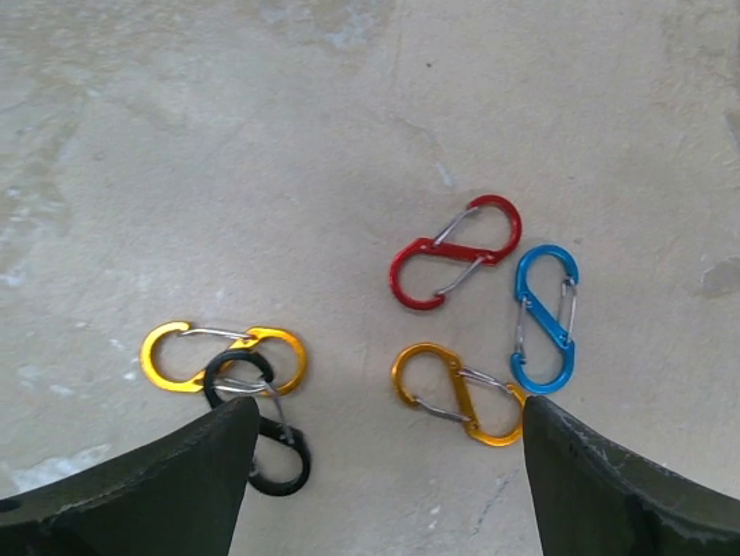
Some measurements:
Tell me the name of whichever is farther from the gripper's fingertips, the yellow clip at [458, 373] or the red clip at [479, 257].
the red clip

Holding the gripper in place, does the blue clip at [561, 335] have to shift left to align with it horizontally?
yes

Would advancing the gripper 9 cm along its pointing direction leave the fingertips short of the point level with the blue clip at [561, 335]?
no

